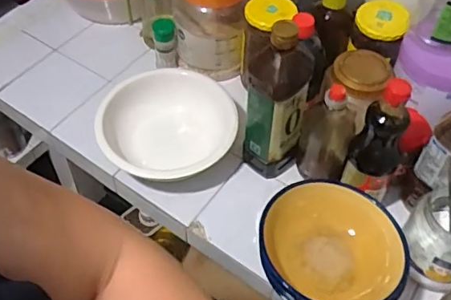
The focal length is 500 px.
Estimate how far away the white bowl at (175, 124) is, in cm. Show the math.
Endpoints: (94, 124), (238, 124)
True size ≈ 23.4 cm
Apparent size = 238 - 94 = 144 px
Depth = focal length * true size / apparent size = 500 * 23.4 / 144 = 81.2 cm
